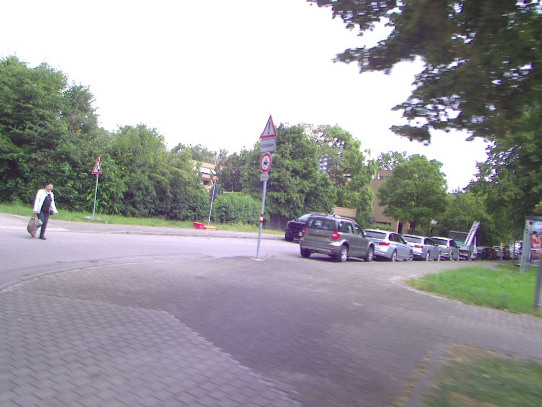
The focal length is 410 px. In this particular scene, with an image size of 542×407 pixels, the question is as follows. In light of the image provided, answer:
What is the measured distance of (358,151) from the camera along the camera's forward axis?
66.0 m

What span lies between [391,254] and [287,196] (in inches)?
714

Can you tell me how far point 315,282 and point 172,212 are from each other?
1978 cm

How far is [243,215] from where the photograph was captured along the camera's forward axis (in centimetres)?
3253

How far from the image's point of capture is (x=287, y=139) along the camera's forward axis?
38688 mm

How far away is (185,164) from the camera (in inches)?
1038

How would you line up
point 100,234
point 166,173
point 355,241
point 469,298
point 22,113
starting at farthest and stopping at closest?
point 166,173 > point 22,113 > point 355,241 > point 100,234 > point 469,298

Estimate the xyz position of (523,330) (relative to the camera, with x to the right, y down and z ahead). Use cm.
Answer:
(385, 189, 669)

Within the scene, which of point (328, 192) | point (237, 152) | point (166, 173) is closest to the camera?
point (166, 173)

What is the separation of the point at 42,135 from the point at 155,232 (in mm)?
8523

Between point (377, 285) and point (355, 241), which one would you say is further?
point (355, 241)

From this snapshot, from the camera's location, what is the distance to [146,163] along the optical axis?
23.9 meters

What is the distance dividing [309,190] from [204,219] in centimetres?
1307

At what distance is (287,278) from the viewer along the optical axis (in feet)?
31.0

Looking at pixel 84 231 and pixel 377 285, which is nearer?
pixel 377 285

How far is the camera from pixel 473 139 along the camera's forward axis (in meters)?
6.71

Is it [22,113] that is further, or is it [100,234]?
[22,113]

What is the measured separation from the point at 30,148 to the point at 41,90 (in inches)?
116

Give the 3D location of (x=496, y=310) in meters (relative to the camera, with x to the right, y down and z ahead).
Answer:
(4.14, 1.91, 8.01)

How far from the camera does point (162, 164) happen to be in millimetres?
25026

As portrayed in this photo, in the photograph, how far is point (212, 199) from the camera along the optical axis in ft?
80.4

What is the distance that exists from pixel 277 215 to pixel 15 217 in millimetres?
25366

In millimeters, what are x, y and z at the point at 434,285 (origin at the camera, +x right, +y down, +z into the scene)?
(3571, 1746, 9418)
